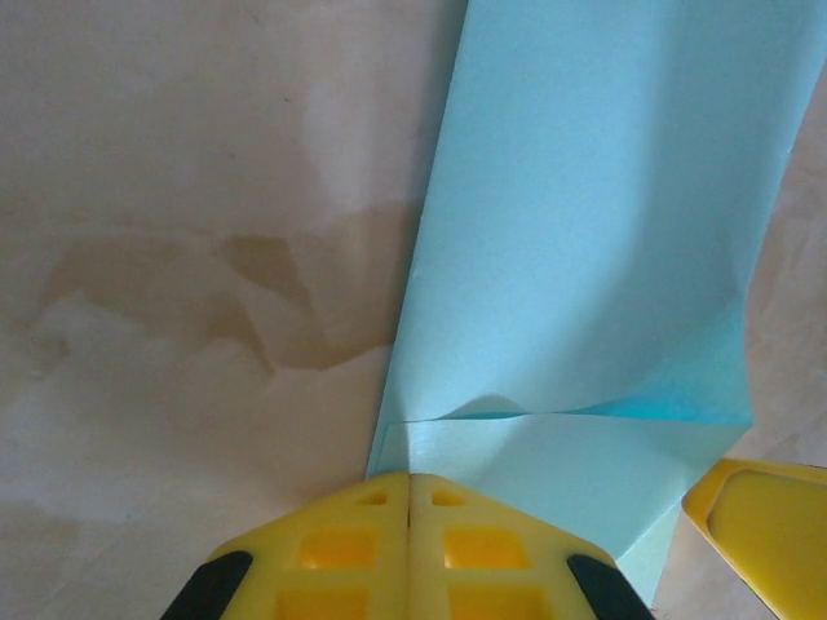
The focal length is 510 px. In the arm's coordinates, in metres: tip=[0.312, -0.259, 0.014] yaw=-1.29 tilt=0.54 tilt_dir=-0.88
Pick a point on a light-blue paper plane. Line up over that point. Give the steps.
Light-blue paper plane: pixel (566, 375)
Going straight down, the gripper lands at: (406, 496)
Error right in the picture ≈ 0.036 m
Error up in the picture ≈ 0.018 m
Picture right, in the arm's axes = (cos(yaw), sin(yaw)) = (cos(-1.29), sin(-1.29)) = (0.277, -0.961)
Picture up, in the arm's axes = (-sin(yaw), cos(yaw)) = (0.961, 0.277)
Move = error right × picture right + error up × picture up = 0.036 × (0.277, -0.961) + 0.018 × (0.961, 0.277) = (0.027, -0.030) m
Goal = tip + move = (0.312, -0.259) + (0.027, -0.030) = (0.339, -0.289) m
Distance to move = √(0.027² + (-0.030)²) = 0.040 m
Lined up before the move (within 0.02 m)? 0.040 ≥ 0.02, so no
